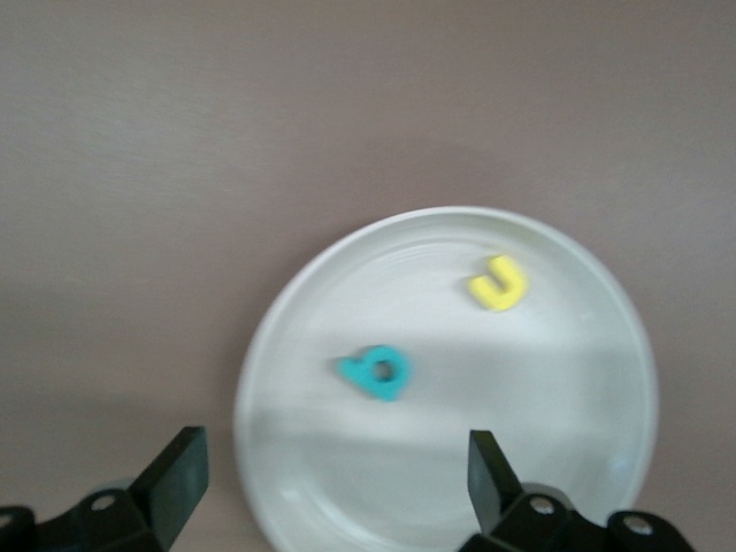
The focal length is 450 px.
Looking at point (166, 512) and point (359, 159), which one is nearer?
point (166, 512)

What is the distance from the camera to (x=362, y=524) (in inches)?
8.88

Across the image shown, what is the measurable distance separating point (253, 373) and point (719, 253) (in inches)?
10.09

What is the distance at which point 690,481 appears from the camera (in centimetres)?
24.9

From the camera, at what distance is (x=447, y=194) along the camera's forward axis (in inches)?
8.97

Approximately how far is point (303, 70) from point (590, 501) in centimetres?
26.1

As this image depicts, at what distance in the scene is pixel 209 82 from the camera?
21.4 centimetres

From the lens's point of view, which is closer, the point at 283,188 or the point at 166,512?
the point at 166,512

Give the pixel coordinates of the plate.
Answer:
(552, 461)

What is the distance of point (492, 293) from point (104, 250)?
190 millimetres

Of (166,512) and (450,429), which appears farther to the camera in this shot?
(450,429)

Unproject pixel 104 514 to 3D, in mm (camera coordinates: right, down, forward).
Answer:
(-61, 54, 101)

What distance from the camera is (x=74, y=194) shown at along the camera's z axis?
21.0 centimetres

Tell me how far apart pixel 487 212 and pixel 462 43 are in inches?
3.65

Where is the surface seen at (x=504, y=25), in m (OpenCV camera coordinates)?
(0.069, -0.130, 0.227)

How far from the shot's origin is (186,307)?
0.217m

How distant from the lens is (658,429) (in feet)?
0.807

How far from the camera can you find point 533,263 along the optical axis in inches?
8.62
